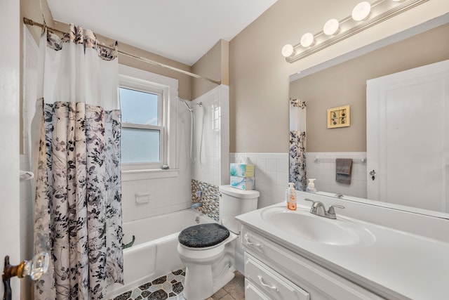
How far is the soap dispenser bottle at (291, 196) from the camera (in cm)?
117.3
